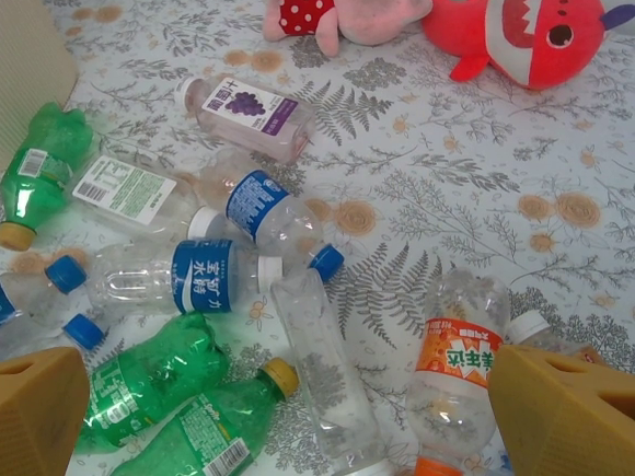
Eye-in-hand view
Is the gripper's aim off the purple-labelled bottle at 246,115 by no more than 2.4 cm? -> Nope
How far off is the orange-labelled bottle at 454,372 from the fingertips in each gripper direction, in cm? -> Right 11.6 cm, then down 15.9 cm, then forward 14.8 cm
left or right to line up w/ the green bottle at 38,170? -> Left
